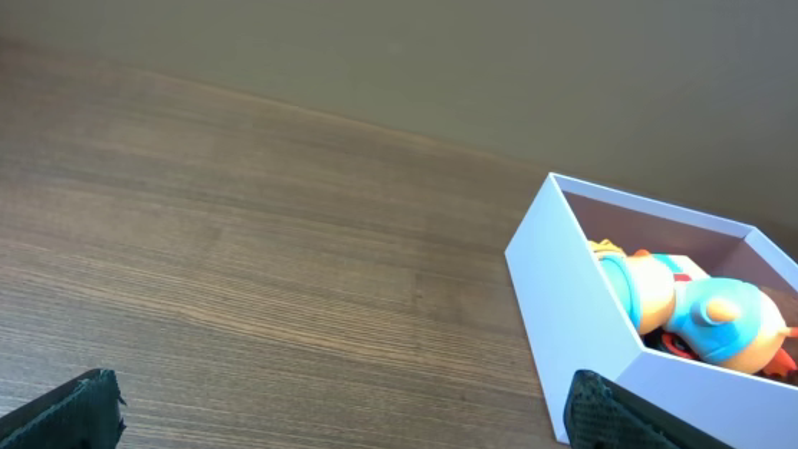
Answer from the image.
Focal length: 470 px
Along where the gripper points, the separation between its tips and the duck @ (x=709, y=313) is 15.1 centimetres.
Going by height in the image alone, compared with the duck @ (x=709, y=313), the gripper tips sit lower.
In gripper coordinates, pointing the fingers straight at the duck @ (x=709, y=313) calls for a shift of 21.5 centimetres to the right and 9.2 centimetres down.
